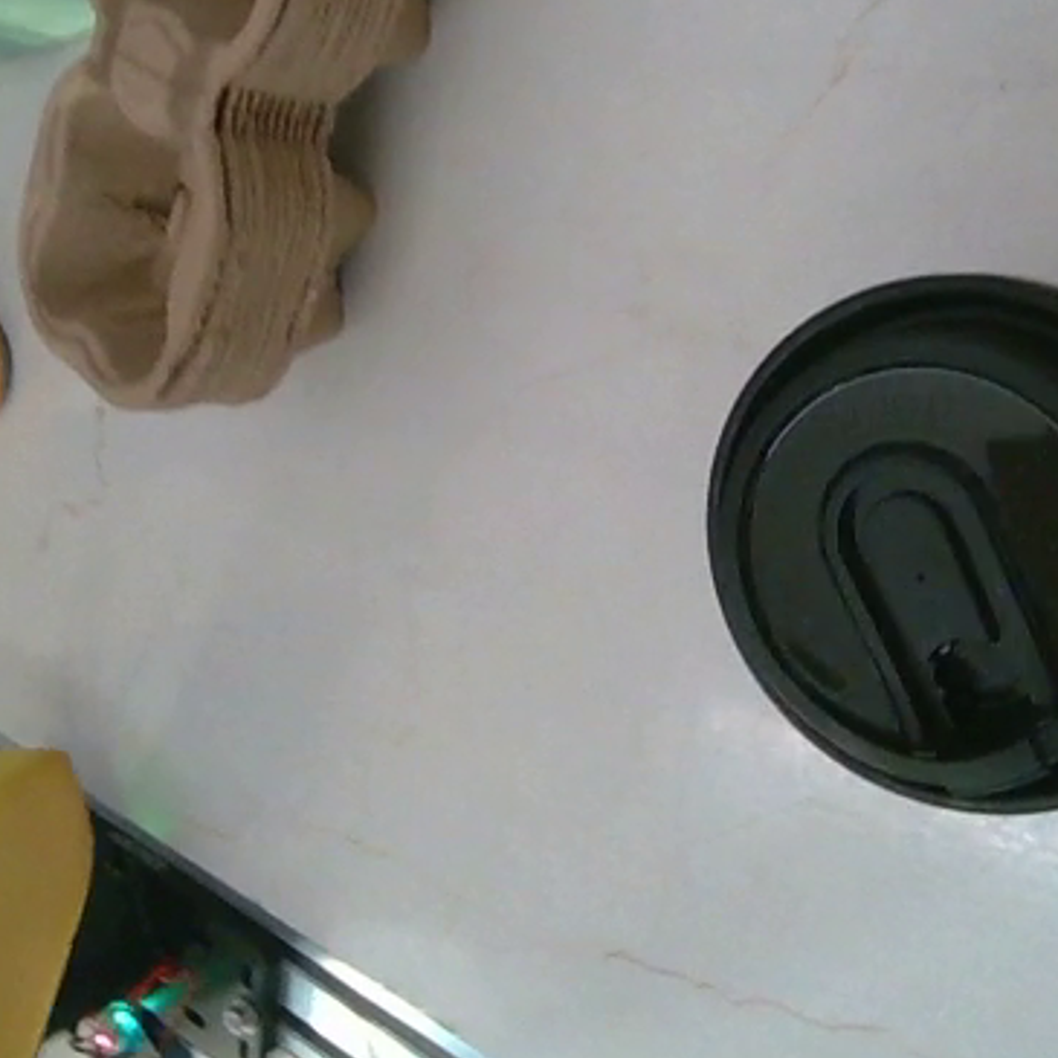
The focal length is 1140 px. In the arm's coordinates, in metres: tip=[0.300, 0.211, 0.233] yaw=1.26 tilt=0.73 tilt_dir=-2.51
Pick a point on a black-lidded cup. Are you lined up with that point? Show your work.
Black-lidded cup: at (981, 537)
Going straight down, the gripper lands at: (966, 596)
Gap right in the image ≈ 0.002 m
Gap up in the image ≈ 0.009 m
Image right, in the arm's axes = (cos(yaw), sin(yaw)) = (cos(1.26), sin(1.26)) = (0.306, 0.952)
Image up, in the arm's axes = (-sin(yaw), cos(yaw)) = (-0.952, 0.306)
Move = gap right × image right + gap up × image up = 0.002 × (0.306, 0.952) + 0.009 × (-0.952, 0.306) = (-0.008, 0.005) m
Target = tip + move = (0.300, 0.211) + (-0.008, 0.005) = (0.292, 0.216) m
Distance to move = √((-0.008)² + 0.005²) = 0.009 m
Lined up (within 0.02 m)? 0.009 < 0.02, so yes
